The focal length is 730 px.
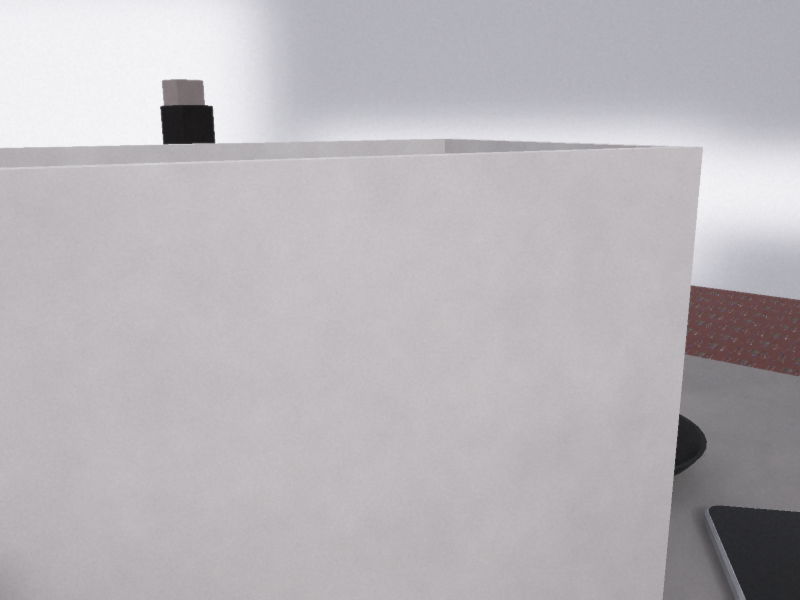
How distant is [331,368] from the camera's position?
243mm

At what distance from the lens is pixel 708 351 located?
3402 millimetres

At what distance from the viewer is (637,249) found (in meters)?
0.297

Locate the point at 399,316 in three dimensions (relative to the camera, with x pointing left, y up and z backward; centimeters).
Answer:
(0.0, -0.6, -25.1)

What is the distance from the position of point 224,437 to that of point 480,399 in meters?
0.097

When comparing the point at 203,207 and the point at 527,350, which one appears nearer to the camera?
the point at 203,207

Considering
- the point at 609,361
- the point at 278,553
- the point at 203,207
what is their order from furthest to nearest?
the point at 609,361 → the point at 278,553 → the point at 203,207

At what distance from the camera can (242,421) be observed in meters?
0.232

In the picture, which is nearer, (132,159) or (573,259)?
(573,259)

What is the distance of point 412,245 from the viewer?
0.248 meters

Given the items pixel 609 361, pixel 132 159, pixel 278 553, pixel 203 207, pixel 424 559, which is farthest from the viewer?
pixel 132 159

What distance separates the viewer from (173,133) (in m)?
2.714

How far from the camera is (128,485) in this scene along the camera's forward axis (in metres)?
0.219

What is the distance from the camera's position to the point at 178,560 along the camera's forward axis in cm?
23.2

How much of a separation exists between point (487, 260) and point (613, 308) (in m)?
0.067

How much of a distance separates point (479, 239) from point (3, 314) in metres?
0.151

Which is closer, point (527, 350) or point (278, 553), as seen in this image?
point (278, 553)

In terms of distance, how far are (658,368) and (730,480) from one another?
0.213 meters

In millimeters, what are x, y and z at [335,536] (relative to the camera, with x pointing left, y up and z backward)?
(23, -83, -258)

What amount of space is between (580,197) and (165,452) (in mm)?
173

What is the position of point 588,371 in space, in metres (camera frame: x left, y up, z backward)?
(-0.077, -0.029, -0.298)

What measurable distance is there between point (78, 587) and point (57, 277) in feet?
0.310

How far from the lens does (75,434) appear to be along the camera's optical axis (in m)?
0.209
